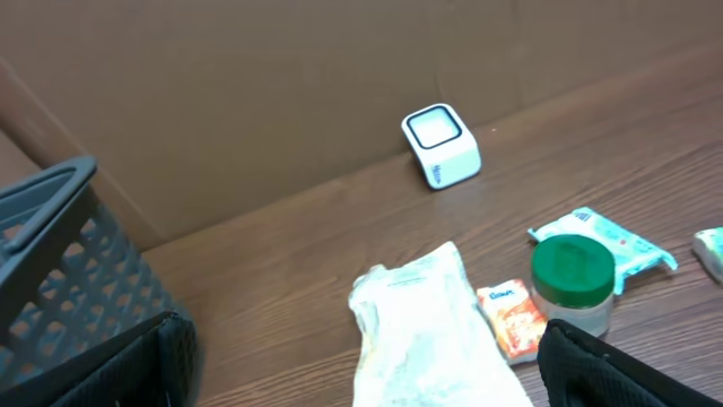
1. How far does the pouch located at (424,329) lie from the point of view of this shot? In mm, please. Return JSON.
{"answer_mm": 381}
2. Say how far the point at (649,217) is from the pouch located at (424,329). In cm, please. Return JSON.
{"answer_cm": 29.7}
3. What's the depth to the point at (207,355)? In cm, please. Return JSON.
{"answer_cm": 49.0}
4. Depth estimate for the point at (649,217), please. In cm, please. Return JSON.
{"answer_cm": 42.4}
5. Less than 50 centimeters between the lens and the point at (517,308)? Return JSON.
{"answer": true}
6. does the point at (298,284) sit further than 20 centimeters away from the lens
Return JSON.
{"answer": true}
